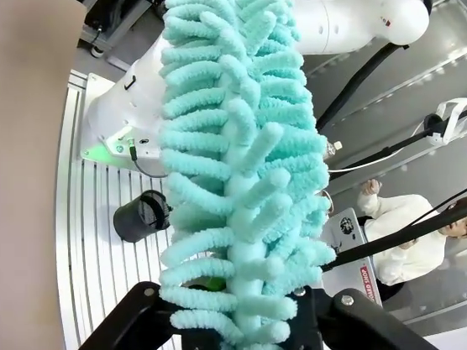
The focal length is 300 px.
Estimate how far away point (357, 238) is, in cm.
89.3
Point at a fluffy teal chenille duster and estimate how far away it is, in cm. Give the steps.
Location: (243, 148)
Opposite edges: (163, 161), (322, 162)
Size in pixels = sqrt((322 - 163)**2 + (162 - 161)**2) = 159 px
Actual size ~ 5.6 cm
Distance = focal length * actual size / size in pixels = 300 * 5.6 / 159 = 10.6 cm
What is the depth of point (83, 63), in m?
1.692
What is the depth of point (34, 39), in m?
0.476
